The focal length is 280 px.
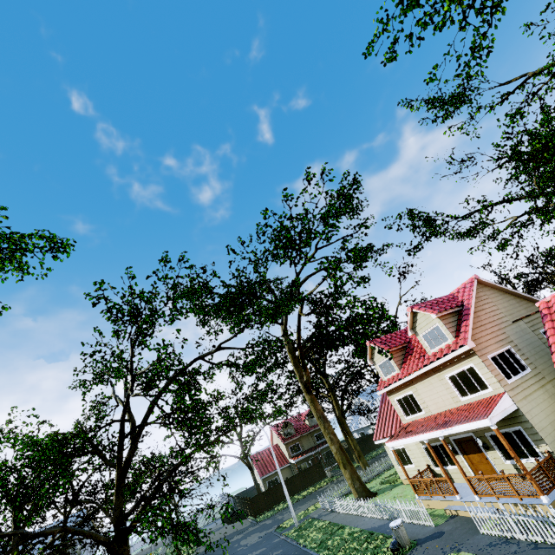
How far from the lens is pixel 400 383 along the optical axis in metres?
17.9

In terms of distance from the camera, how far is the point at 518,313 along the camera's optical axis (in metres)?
16.2

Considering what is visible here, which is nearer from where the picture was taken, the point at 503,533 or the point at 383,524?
the point at 503,533

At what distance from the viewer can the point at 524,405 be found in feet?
41.1

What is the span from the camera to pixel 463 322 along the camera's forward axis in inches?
579

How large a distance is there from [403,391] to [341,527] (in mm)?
10408

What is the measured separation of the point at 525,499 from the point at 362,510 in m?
11.3

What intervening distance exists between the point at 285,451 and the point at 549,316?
145 feet

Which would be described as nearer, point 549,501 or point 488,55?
point 549,501

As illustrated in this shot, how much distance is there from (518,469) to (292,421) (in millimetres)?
43176

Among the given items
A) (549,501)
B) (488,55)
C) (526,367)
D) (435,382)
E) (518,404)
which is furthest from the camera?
(435,382)

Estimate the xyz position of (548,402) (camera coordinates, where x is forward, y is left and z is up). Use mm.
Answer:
(12922, -12619, -5835)

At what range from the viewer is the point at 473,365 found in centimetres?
1385

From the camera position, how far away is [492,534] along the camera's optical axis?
10977 mm

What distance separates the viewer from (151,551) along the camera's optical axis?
4644 centimetres

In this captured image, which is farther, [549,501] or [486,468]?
[486,468]

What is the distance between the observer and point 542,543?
934 centimetres

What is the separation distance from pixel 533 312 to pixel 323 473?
37.2 m

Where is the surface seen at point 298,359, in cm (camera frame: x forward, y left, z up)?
(2894, -222, -855)

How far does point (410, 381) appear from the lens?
17703 millimetres

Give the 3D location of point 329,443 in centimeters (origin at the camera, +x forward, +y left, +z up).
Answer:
(2427, -459, -1452)

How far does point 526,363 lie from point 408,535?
1048 centimetres

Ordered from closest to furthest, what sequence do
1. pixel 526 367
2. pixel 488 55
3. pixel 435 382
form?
pixel 488 55 → pixel 526 367 → pixel 435 382
